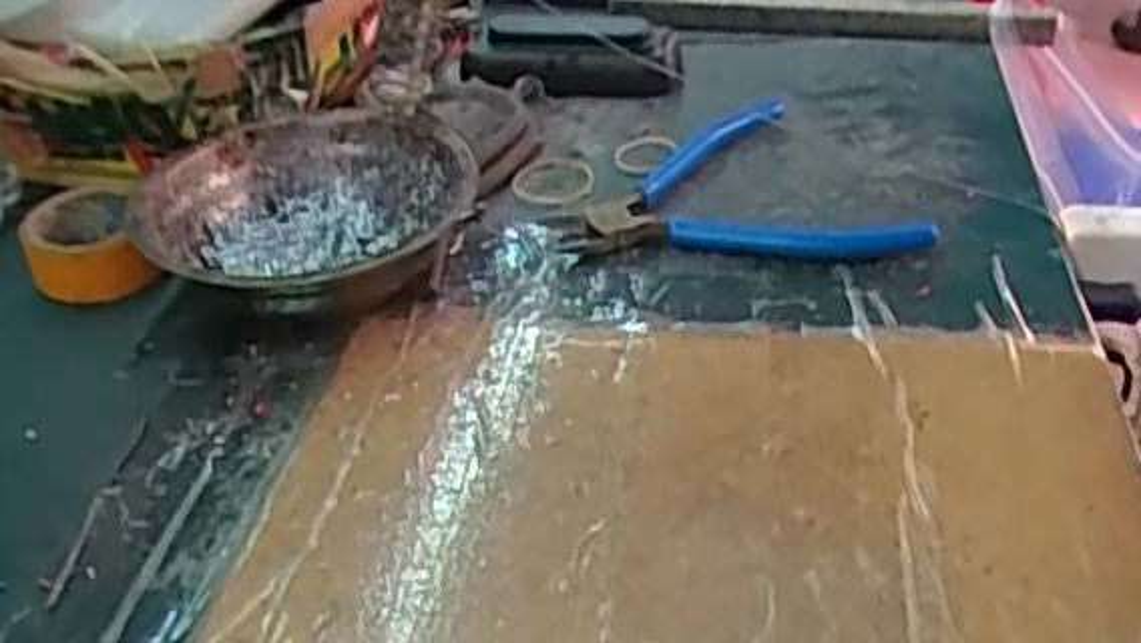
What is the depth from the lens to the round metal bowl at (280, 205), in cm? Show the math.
Edge pixels: (132, 194), (473, 205)
Actual size across the line of sight: about 13.2 cm
Size in pixels = sqrt((473 - 132)^2 + (205 - 194)^2) = 341 px
Focal length: about 1210 px
Depth = focal length * actual size / size in pixels = 1210 * 13.2 / 341 = 46.8 cm
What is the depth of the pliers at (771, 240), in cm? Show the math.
Edge pixels: (566, 235), (932, 244)
Actual size across the line of sight: about 15.7 cm
Size in pixels = sqrt((932 - 566)^2 + (244 - 235)^2) = 366 px
Depth = focal length * actual size / size in pixels = 1210 * 15.7 / 366 = 51.9 cm
